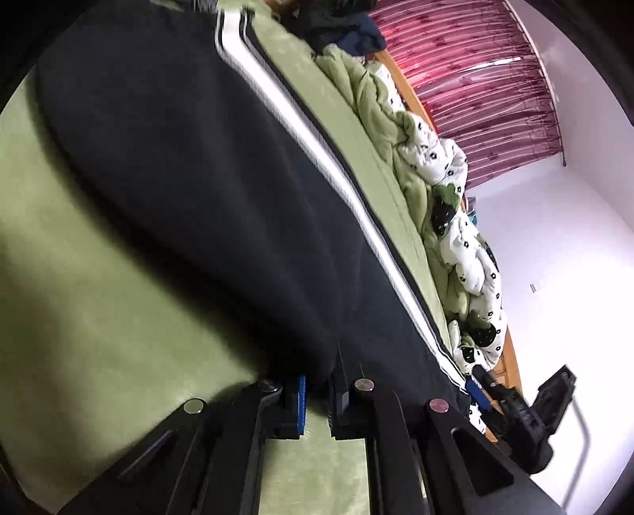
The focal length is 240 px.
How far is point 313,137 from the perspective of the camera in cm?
19.8

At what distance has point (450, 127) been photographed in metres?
1.79

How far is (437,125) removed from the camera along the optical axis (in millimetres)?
1816

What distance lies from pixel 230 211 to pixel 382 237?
0.23 metres

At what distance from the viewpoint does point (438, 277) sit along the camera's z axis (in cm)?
86.4

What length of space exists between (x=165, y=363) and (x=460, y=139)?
2.74 m

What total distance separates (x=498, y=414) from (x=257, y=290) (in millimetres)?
360

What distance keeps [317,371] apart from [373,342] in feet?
0.34

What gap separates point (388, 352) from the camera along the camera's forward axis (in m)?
0.20

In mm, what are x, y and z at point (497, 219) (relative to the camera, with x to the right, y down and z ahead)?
(1891, -575, 1923)

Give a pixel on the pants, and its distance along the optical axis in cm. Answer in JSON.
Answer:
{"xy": [197, 178], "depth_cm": 7.4}

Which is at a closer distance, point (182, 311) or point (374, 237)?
point (182, 311)

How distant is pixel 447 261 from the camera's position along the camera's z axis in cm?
80.1

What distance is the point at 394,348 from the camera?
0.713ft

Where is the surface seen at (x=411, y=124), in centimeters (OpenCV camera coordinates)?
(31.0, -47.6, 61.8)

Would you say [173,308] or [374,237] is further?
[374,237]

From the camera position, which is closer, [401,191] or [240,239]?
[240,239]

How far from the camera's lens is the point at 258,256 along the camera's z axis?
8.3 cm
